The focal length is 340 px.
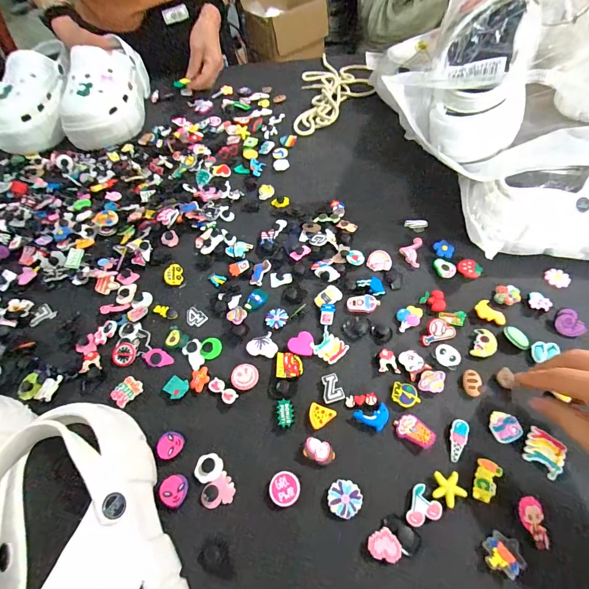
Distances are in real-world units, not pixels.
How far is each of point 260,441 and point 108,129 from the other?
0.565 meters

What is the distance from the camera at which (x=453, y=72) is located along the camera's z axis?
364mm

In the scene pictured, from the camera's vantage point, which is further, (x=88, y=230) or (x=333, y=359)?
(x=88, y=230)

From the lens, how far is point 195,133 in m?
0.595

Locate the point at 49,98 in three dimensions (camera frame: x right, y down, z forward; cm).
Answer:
(-42.6, -34.2, 59.6)

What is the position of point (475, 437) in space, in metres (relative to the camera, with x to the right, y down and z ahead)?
(0.157, 0.124, 0.297)

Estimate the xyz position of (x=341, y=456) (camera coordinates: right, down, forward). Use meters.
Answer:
(0.042, 0.144, 0.304)

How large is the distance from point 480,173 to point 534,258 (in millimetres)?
119

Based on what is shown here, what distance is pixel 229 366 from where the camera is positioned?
35.3 cm

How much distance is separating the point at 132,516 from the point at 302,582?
0.142 m

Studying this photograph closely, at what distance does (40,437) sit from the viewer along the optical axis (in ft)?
0.805

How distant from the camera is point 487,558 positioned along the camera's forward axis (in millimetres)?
248

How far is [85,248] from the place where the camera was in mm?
457

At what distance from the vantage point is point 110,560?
20.9cm

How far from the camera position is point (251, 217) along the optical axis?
1.562ft

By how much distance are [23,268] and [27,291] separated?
44mm

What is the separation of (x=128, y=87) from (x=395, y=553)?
0.745 m

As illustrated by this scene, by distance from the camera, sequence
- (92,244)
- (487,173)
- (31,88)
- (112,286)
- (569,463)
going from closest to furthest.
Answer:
(569,463) < (487,173) < (112,286) < (92,244) < (31,88)

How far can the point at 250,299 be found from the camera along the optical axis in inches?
15.39

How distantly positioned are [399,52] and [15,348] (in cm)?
68.9

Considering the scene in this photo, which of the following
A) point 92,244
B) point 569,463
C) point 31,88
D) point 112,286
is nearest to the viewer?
point 569,463
